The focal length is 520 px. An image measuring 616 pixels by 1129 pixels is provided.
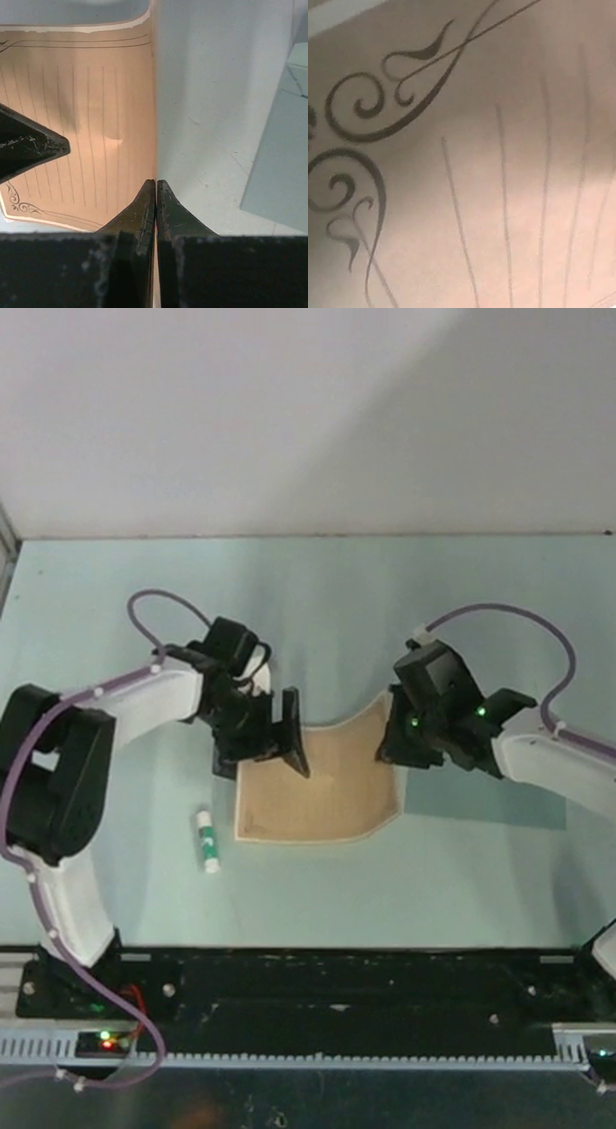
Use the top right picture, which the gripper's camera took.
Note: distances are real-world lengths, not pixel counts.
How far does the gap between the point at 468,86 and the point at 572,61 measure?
29 millimetres

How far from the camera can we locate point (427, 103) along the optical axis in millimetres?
122

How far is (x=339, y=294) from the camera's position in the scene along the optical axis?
11.3 centimetres

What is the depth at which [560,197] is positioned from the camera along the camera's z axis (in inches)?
6.30

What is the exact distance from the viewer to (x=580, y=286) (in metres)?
0.20

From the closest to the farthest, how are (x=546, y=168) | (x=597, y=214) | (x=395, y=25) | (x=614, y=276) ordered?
1. (x=395, y=25)
2. (x=546, y=168)
3. (x=597, y=214)
4. (x=614, y=276)

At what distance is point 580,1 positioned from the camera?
0.12 meters

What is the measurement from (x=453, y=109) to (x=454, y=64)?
0.036ft

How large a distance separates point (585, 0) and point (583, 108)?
31mm

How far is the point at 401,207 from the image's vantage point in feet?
0.44

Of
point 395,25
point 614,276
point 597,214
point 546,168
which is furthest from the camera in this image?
point 614,276

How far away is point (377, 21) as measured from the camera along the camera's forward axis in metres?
0.11

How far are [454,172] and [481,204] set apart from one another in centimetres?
1.6

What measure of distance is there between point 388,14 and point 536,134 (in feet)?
0.17

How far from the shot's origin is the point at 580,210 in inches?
6.64

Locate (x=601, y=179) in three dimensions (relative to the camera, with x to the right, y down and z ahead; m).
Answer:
(0.045, 0.008, 0.163)

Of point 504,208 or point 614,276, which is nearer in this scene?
point 504,208

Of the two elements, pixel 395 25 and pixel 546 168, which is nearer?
pixel 395 25

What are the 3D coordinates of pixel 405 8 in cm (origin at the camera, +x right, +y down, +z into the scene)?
(-1.2, -3.1, 11.3)

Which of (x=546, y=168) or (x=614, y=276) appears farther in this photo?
(x=614, y=276)

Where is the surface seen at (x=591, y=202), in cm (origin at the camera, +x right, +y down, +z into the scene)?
(4.3, 1.6, 16.8)

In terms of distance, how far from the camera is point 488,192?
14.5 centimetres

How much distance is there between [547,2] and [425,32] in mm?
30
